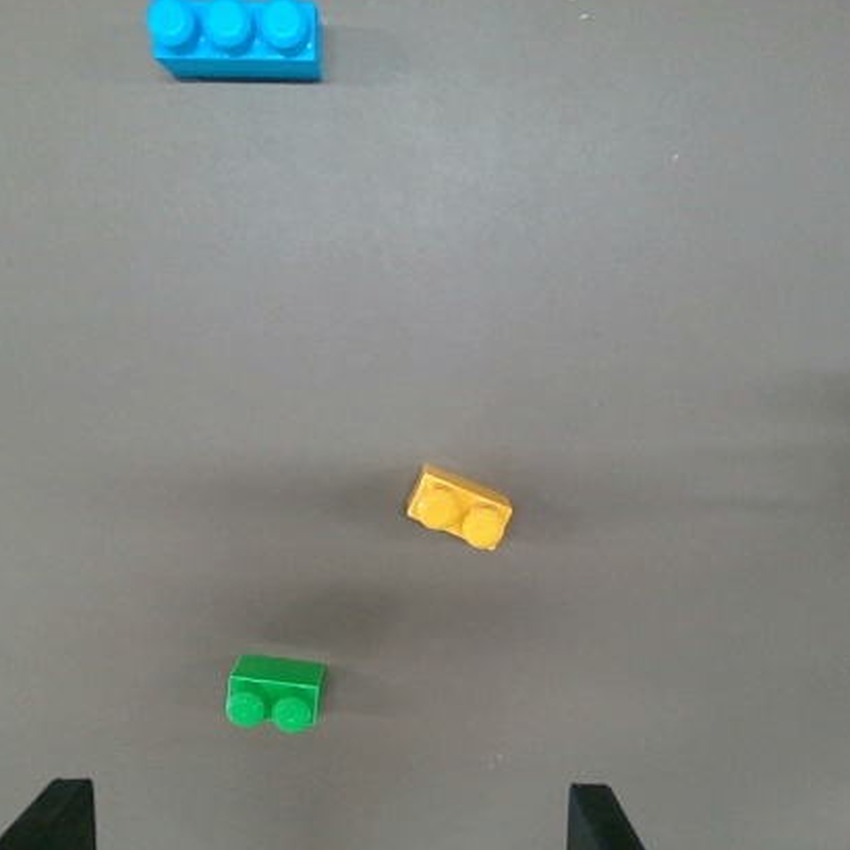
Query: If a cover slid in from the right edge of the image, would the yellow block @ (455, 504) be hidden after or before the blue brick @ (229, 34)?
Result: Before
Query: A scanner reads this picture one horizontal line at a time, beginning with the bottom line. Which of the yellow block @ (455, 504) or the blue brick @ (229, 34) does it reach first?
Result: The yellow block
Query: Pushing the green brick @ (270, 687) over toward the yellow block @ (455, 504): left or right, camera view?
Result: Right
